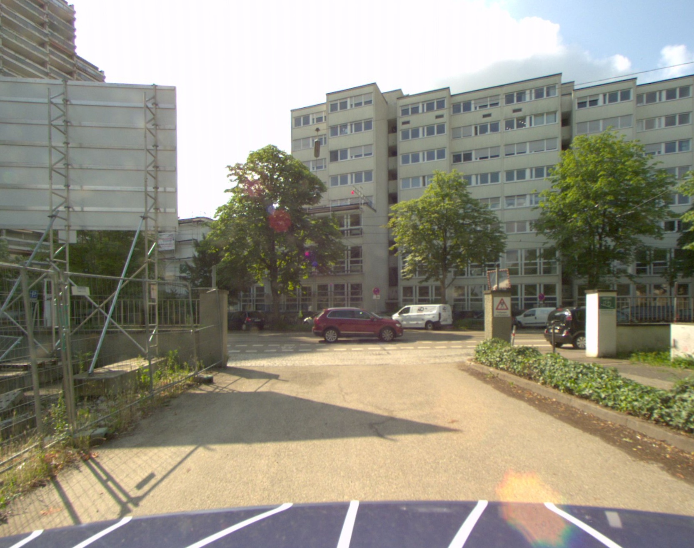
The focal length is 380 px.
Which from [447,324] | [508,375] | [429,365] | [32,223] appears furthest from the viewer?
[447,324]

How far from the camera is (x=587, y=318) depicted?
13.0m

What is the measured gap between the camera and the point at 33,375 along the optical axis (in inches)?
292

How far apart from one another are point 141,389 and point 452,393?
233 inches

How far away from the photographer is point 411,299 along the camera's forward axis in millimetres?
41745

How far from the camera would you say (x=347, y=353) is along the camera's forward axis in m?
15.1

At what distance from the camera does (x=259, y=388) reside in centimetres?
772

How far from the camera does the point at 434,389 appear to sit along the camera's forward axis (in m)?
7.68

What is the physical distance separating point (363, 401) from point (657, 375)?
7126mm

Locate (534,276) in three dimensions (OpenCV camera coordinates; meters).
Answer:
(19.35, 0.35, 38.75)

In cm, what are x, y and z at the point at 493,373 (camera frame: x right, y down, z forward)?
(314, 213, 786)

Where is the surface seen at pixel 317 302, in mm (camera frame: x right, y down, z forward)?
(-2988, 3053, 39168)

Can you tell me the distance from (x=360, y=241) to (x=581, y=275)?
2054 cm

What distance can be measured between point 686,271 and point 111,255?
47.9 m

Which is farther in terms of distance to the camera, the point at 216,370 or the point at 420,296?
the point at 420,296

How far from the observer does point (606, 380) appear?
8.14 m

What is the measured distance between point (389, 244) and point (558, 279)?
58.9 ft

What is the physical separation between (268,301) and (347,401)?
3561cm

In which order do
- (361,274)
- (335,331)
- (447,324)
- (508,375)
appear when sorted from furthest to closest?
(361,274) → (447,324) → (335,331) → (508,375)

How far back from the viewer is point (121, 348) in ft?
30.1

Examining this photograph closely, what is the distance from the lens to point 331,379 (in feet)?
28.2

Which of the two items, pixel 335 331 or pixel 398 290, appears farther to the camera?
pixel 398 290

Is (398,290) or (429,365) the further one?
(398,290)
